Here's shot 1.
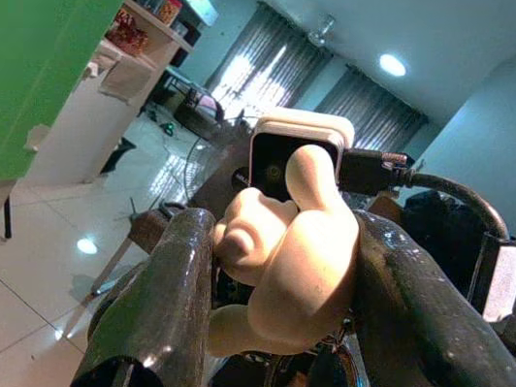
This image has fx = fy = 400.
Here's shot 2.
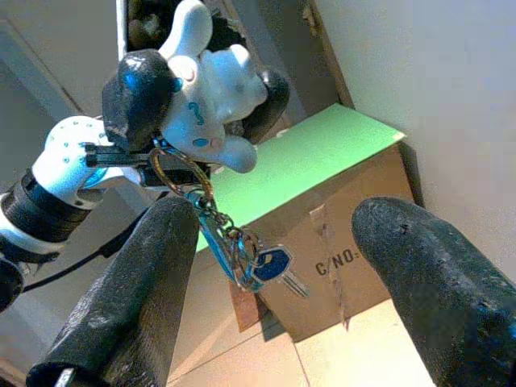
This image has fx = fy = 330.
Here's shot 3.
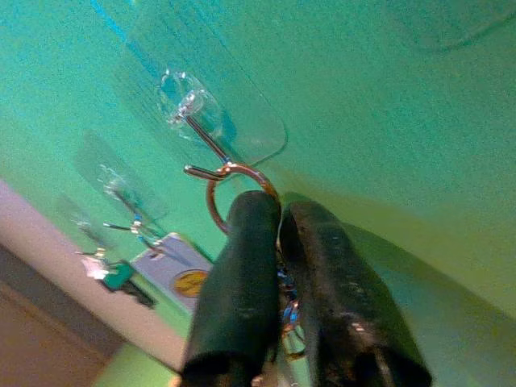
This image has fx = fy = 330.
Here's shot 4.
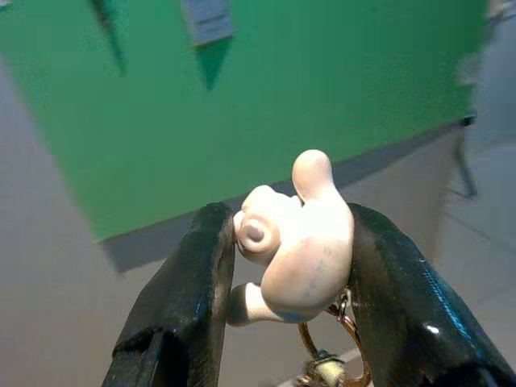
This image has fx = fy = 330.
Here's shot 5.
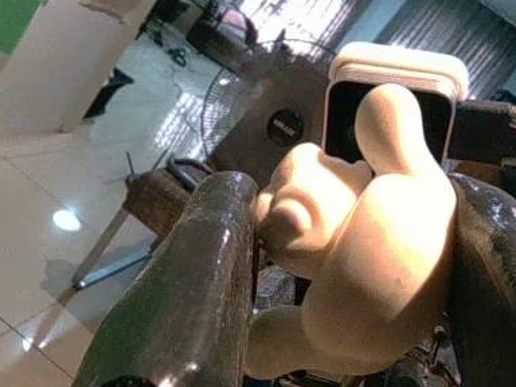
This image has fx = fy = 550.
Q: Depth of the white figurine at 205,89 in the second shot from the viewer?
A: 5.3 in.
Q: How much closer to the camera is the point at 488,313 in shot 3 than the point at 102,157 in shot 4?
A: 9.0 in.
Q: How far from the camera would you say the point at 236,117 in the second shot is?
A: 6.1 in.
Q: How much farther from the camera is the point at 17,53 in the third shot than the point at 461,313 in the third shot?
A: 1.1 in.
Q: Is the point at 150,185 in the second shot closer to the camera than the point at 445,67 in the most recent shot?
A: No.
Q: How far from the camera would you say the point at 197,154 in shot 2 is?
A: 6.0 in.
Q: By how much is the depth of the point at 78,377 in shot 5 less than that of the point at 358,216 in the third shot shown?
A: 1.5 in.
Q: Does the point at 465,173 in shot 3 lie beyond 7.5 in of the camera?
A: No.
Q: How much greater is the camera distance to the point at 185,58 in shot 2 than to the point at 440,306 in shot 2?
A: 2.5 in.
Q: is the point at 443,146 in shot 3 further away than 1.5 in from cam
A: Yes.
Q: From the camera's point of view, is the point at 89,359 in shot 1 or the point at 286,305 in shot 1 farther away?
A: The point at 286,305 in shot 1.
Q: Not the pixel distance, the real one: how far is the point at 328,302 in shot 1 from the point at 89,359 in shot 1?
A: 1.8 in.
